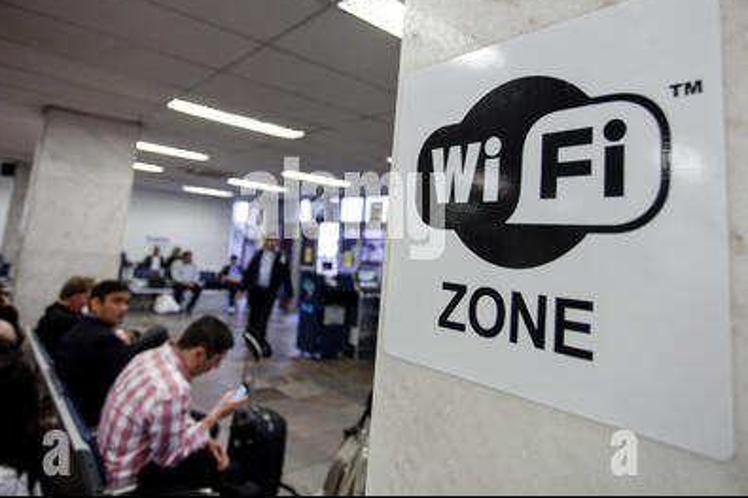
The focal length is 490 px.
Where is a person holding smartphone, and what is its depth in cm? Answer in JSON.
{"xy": [167, 419], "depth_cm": 214.5}
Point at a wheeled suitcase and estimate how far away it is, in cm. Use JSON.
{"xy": [258, 445], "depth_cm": 265.6}
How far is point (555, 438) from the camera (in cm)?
90.5
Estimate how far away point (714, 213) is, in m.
0.816
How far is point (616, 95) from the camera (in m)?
0.896
